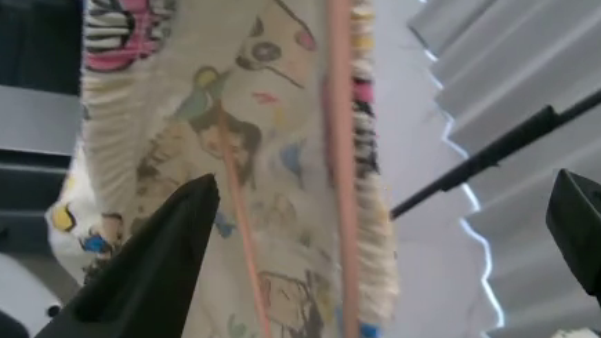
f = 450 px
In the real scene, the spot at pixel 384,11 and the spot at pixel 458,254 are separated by 3.5ft, point to point.
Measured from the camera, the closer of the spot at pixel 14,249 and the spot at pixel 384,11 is the spot at pixel 14,249.
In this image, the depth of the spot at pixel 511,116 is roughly 4.8ft.
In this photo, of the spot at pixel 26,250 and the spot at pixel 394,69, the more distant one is the spot at pixel 394,69.
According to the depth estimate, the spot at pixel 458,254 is 4.8ft from the camera.
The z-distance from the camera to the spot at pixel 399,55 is 5.9ft.
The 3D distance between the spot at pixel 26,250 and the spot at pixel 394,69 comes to 5.3ft.
